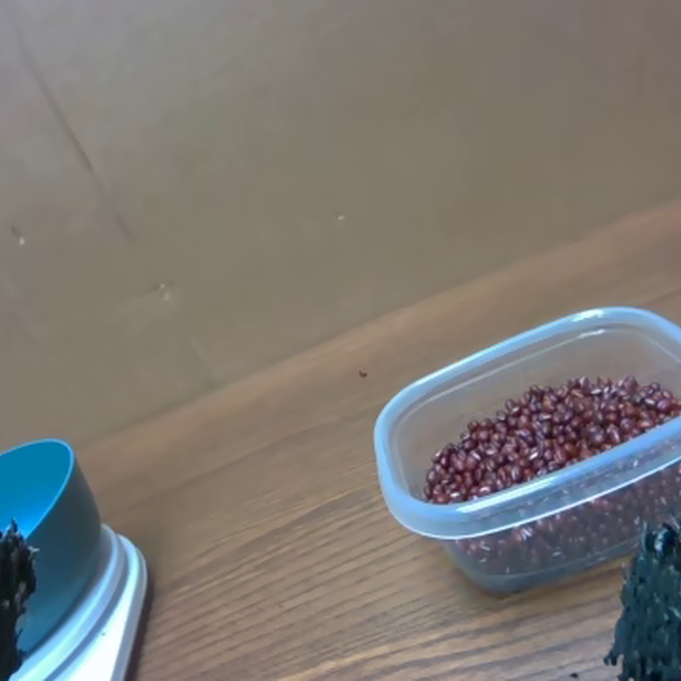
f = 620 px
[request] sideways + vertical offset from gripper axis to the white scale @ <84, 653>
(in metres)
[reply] 0.142 to the left, 0.234 down
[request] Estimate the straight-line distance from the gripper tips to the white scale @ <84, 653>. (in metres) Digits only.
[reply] 0.320
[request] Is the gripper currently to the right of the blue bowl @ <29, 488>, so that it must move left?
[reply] Yes.
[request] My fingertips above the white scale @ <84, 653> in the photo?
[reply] Yes.
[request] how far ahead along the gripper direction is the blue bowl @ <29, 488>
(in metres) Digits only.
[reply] 0.276
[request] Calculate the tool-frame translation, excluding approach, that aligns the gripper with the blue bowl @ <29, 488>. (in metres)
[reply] 0.218 to the left, 0.206 down
